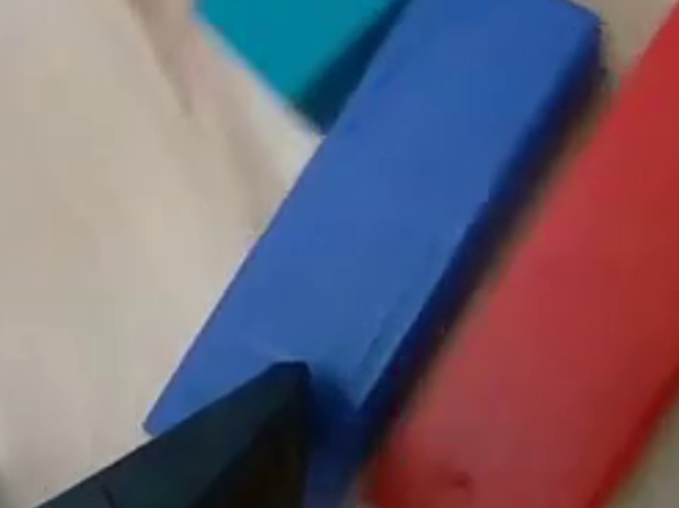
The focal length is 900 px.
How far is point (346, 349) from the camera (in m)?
0.106
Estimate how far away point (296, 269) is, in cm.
10.9
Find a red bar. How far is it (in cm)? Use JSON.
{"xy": [545, 396], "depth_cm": 9.9}
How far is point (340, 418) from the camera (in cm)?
10.5
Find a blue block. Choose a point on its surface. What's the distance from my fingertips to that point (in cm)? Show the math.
Where the fingertips would meet: pixel (534, 423), depth ≈ 11.0 cm
Blue block: pixel (354, 280), depth ≈ 10.7 cm
Forward = object depth - fingertip depth = 10.7 - 11.0 = -0.3 cm
Right of the fingertips ≈ -2.2 cm
Down from the fingertips ≈ -1.7 cm
Distance = √(forward² + right² + down²) = √((-0.3)² + (-2.2)² + (-1.7)²) = 2.8 cm
